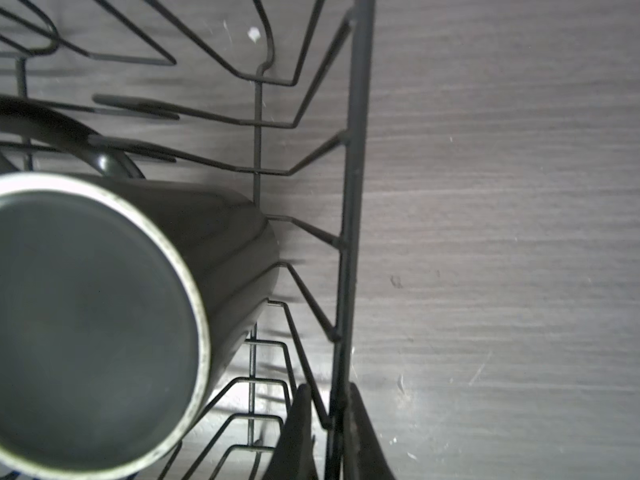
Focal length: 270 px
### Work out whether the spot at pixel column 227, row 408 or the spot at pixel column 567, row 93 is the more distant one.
The spot at pixel column 227, row 408

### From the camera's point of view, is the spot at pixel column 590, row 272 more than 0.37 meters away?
No

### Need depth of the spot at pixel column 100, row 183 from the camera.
0.068 meters

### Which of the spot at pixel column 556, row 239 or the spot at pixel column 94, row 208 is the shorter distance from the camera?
The spot at pixel column 94, row 208

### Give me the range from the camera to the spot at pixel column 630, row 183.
0.163 meters

